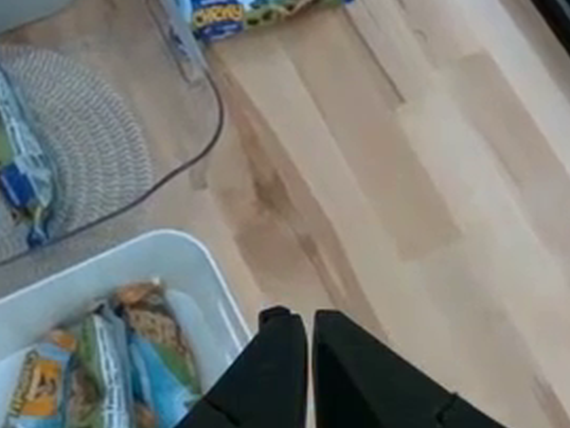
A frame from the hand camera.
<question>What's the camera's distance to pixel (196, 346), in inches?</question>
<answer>14.8 inches</answer>
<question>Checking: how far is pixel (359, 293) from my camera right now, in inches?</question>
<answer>16.4 inches</answer>
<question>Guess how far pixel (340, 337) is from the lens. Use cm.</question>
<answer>9.4 centimeters</answer>
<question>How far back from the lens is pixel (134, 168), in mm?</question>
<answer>423 millimeters</answer>
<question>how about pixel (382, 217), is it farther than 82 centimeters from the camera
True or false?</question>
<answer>False</answer>
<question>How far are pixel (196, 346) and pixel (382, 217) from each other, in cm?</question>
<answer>14.3 centimeters</answer>
